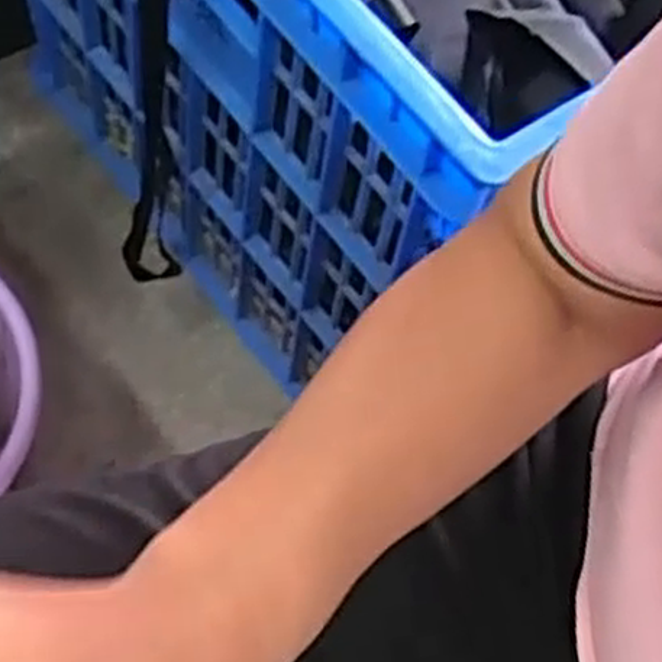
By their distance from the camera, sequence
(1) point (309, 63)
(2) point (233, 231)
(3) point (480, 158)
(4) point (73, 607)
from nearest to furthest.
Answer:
1. (4) point (73, 607)
2. (3) point (480, 158)
3. (1) point (309, 63)
4. (2) point (233, 231)

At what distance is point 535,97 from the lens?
80.9 centimetres

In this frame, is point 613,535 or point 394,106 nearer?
point 613,535

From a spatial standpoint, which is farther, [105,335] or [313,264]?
[105,335]

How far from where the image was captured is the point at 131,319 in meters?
1.183

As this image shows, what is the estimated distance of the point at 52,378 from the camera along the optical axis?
114.5 centimetres

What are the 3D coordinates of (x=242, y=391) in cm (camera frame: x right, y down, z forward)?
(-9.4, 6.5, 120.1)

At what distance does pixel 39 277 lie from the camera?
4.092 feet

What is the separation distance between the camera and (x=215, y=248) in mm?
1092

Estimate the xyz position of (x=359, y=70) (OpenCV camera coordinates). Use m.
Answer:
(0.016, -0.157, 0.710)

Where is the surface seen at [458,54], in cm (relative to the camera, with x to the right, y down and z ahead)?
(8.3, -18.3, 79.3)

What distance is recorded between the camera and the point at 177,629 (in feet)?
0.934

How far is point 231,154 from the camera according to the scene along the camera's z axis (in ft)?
3.111

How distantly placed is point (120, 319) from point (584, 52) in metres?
0.583

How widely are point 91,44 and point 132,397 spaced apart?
35.3 centimetres

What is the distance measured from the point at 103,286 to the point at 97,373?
138 millimetres

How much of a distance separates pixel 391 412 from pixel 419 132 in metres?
0.353

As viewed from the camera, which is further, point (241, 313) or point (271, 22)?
point (241, 313)

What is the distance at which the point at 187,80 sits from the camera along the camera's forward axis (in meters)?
0.938

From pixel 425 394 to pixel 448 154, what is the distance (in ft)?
1.087

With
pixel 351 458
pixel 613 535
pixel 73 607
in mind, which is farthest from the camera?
pixel 613 535

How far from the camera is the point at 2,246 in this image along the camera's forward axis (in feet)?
4.080

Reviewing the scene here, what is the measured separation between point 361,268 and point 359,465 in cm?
50.5
